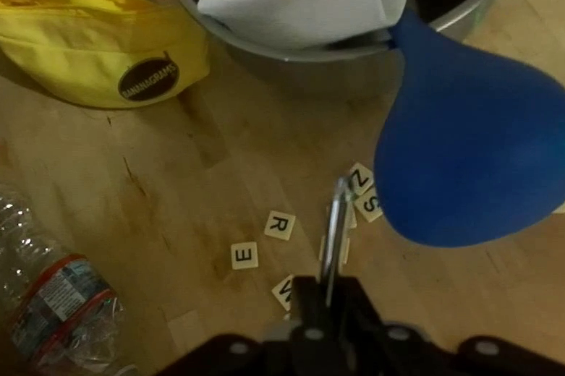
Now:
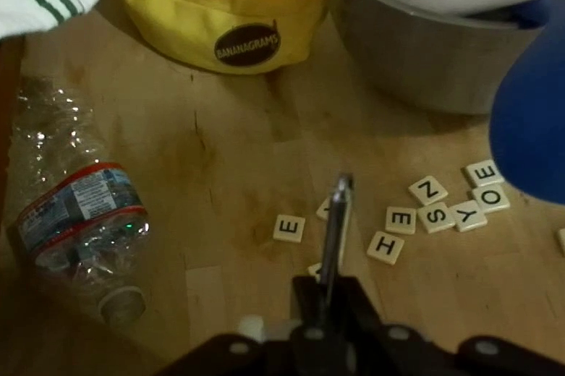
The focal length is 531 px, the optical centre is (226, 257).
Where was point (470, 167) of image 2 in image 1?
hidden
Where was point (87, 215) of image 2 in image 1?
[63, 316]
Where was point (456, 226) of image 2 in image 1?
hidden
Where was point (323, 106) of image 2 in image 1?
[241, 115]
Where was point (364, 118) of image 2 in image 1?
[283, 117]
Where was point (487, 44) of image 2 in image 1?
[366, 63]
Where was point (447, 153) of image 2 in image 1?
[368, 132]
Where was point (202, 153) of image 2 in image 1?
[145, 200]
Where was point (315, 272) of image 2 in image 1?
[279, 293]
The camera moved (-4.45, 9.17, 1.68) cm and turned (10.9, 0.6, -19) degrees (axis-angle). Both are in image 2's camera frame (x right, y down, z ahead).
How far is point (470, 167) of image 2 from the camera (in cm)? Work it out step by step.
Match in image 1: hidden, so can't triangulate
Depth ≈ 35.8 cm
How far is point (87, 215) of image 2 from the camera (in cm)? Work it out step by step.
Match in image 1: (63, 316)
Lens distortion: small
With the camera's turn undone = (63, 316) rotated by (-10.9, -0.6, 19) degrees = (24, 360)
Parallax in y = 360 − 215 = 145 px
Pixels from centre = 360 − 257 = 103 px
Depth = (focal length × move down − pixels from centre × move ahead) / parallax = (531 × 9.17 − 103 × 1.68) / 145 = (4869.27 − 173.04) / 145 = 4696.23 / 145 = 32.4 cm
